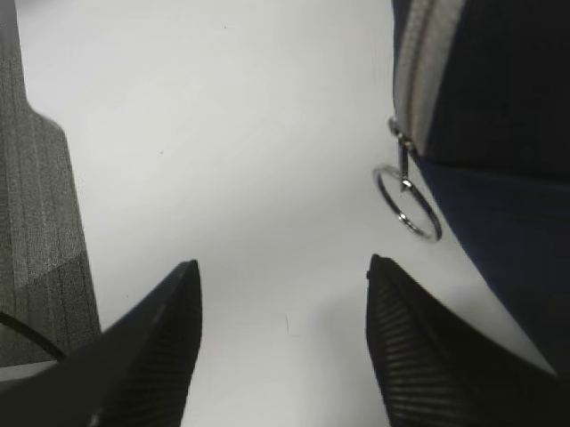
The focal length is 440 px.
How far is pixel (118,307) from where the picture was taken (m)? 0.227 meters
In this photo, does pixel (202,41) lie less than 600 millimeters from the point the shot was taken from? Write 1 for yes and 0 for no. 1
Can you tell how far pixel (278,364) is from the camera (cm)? 19.2 centimeters
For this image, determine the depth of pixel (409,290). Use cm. 9.7 centimeters
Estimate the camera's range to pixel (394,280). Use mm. 101 millimeters
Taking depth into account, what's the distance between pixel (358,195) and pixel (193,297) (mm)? 129 millimeters
